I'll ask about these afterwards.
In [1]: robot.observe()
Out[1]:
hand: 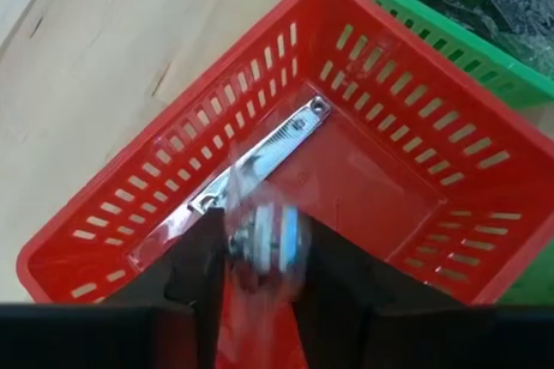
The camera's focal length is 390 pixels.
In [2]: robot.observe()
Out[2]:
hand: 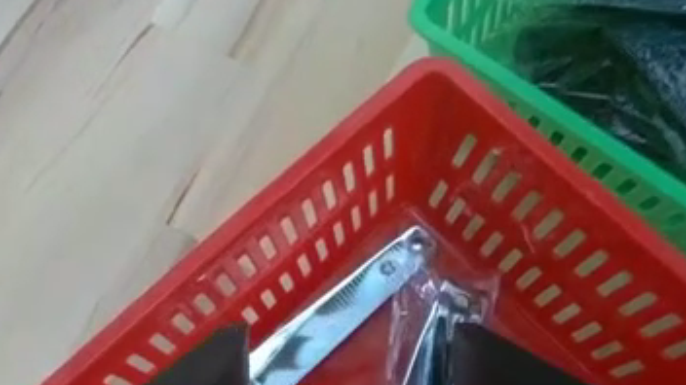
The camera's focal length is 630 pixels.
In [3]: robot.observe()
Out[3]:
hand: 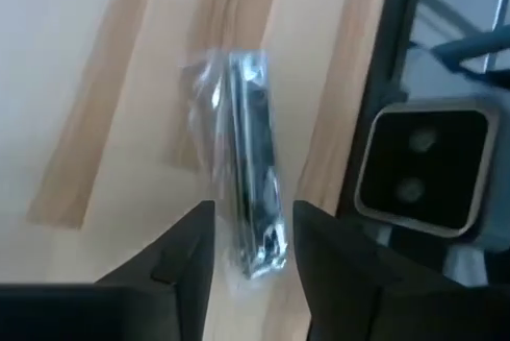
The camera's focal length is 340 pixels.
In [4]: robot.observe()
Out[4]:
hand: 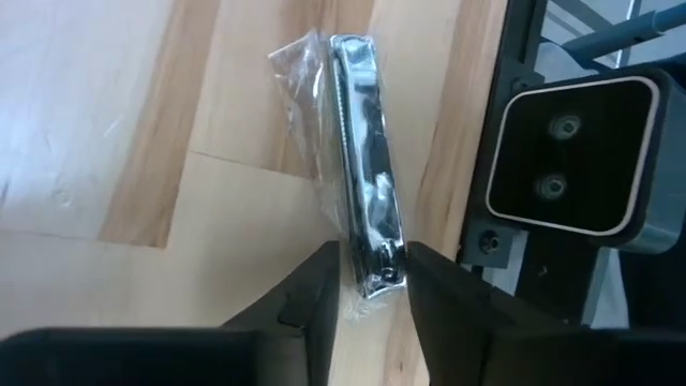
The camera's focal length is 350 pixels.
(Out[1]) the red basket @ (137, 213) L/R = left
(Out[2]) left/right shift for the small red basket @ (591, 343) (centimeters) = 7 right
